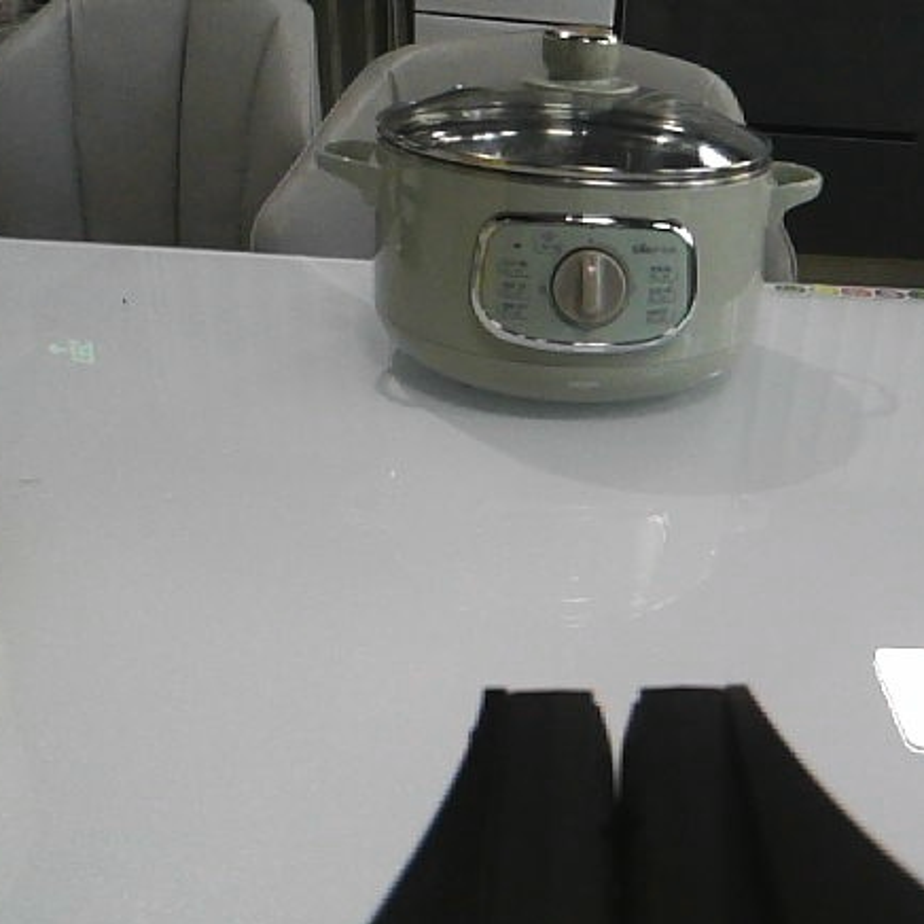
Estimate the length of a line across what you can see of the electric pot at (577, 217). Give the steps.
Physical size ≈ 25.7 cm
Edges: (386, 111), (738, 347)
Size in pixels = √((738 - 386)² + (347 - 111)²) = 424 px
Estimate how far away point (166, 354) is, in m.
0.648
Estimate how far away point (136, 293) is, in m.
0.741
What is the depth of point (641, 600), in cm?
44.3
